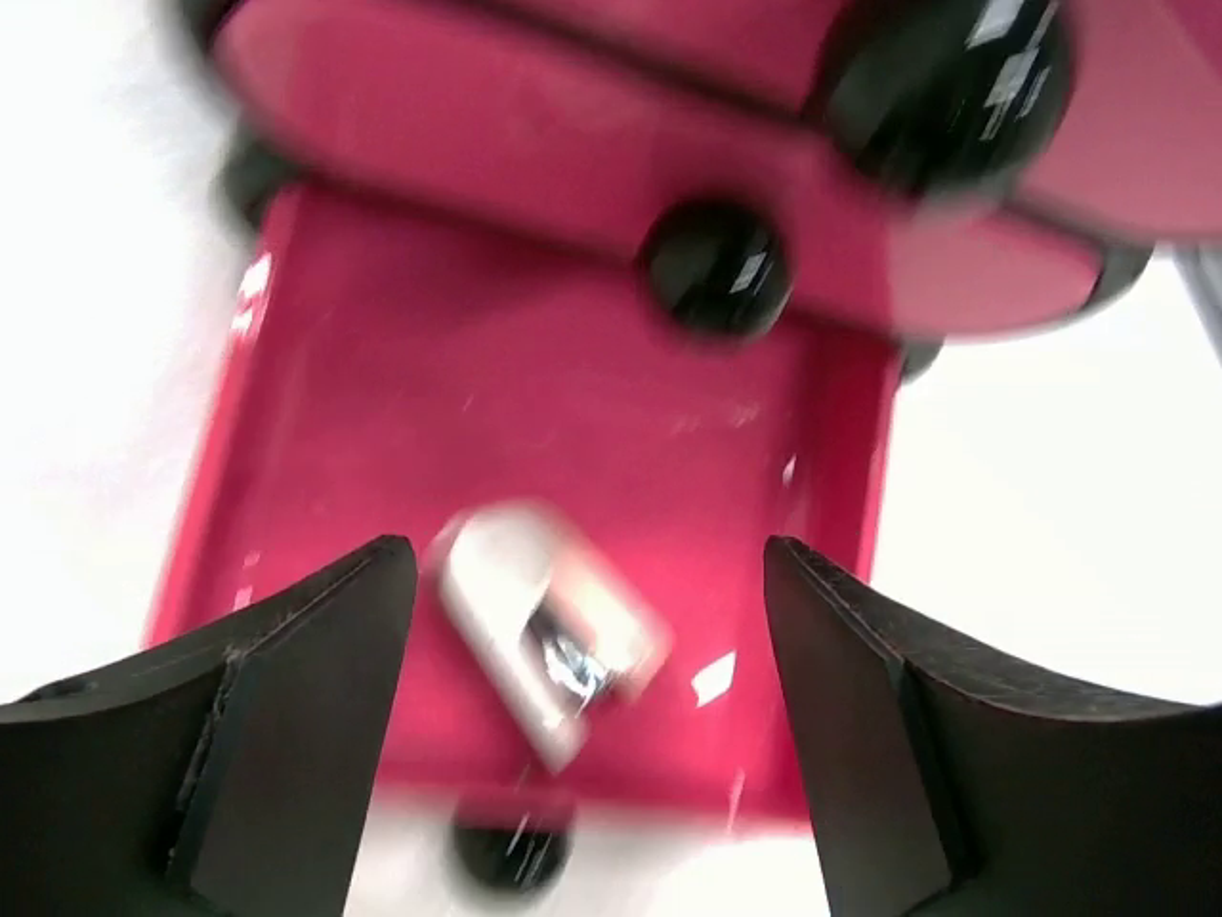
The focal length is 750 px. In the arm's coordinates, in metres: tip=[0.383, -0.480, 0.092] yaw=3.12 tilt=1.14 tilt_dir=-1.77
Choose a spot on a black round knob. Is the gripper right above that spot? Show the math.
Black round knob: pixel (715, 256)
Spot straight below the gripper: (540, 566)
Gap right in the image ≈ 0.013 m
Gap up in the image ≈ 0.050 m
Image right, in the arm's axes = (cos(yaw), sin(yaw)) = (cos(3.12), sin(3.12)) = (-1.000, 0.022)
Image up, in the arm's axes = (-sin(yaw), cos(yaw)) = (-0.022, -1.000)
Move = gap right × image right + gap up × image up = 0.013 × (-1.000, 0.022) + 0.050 × (-0.022, -1.000) = (-0.014, -0.050) m
Target = tip + move = (0.383, -0.480) + (-0.014, -0.050) = (0.369, -0.530) m
Length of the move = √((-0.014)² + (-0.050)²) = 0.052 m
Lined up (within 0.02 m)? 0.052 ≥ 0.02, so no
